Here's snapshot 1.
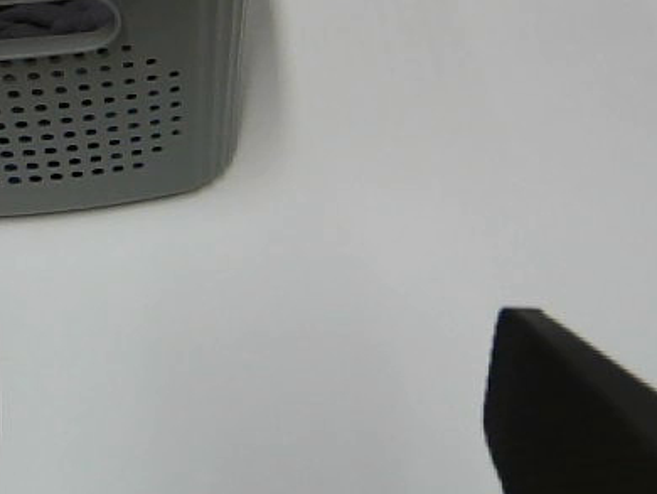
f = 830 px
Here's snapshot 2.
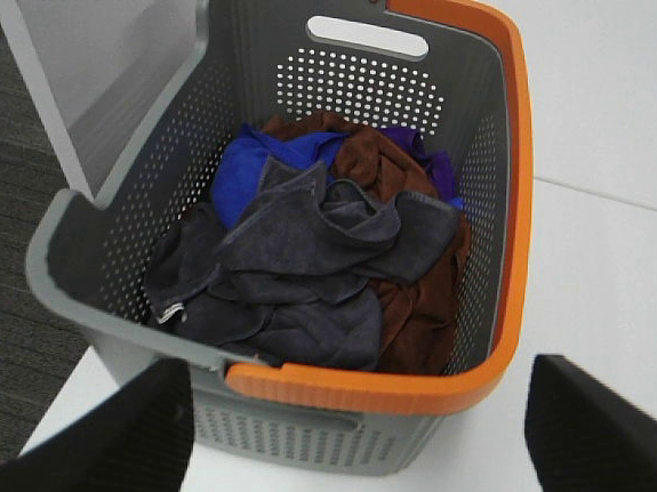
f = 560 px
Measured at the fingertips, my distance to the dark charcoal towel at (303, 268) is 306 millimeters.
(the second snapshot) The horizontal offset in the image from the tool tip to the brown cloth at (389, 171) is 35 millimeters to the right.
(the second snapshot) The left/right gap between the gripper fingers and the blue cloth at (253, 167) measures 89 millimeters to the left.
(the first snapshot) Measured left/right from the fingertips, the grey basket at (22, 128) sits 96 millimeters to the left.
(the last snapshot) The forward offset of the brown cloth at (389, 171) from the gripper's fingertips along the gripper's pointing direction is 422 millimeters.
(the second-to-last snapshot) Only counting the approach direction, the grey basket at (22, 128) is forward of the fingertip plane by 263 millimeters.
